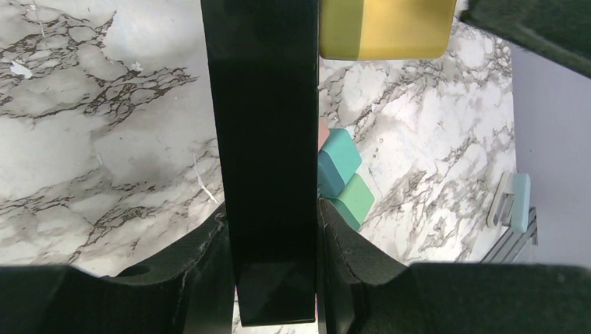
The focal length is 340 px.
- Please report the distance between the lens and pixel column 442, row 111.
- 17.1 in.
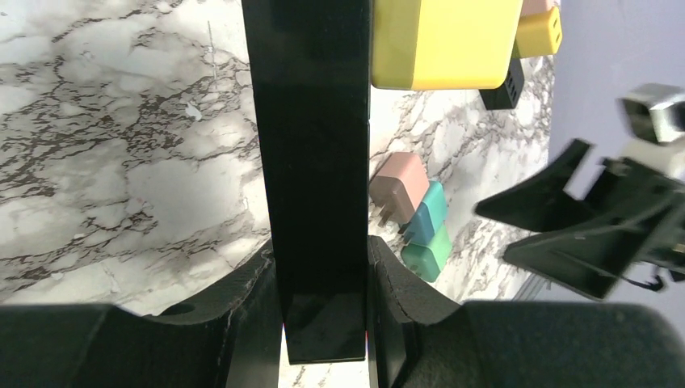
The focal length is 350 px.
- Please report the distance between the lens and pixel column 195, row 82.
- 6.8 in.
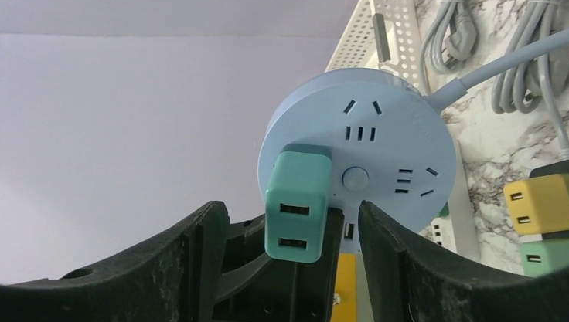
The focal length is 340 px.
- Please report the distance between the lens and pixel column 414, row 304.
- 2.9 in.
